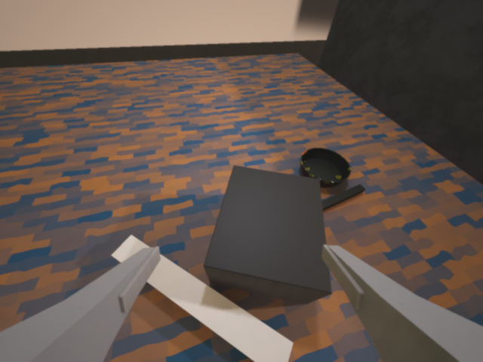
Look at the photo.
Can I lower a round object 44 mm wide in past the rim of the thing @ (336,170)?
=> yes
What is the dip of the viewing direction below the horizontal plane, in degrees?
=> ~50°
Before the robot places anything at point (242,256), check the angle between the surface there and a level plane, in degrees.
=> ~0°
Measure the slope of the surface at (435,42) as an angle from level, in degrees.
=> ~90°
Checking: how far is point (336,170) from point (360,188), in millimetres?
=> ~49 mm
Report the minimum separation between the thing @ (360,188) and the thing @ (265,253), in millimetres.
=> ~17 mm
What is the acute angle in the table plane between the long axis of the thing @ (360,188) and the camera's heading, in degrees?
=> ~62°
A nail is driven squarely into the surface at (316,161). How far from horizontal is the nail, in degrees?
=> ~88°
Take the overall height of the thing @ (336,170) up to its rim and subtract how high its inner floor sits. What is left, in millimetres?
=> ~19 mm
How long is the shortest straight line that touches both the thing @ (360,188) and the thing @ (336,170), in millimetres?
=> ~13 mm
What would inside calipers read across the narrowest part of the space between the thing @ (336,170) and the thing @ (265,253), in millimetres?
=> ~44 mm
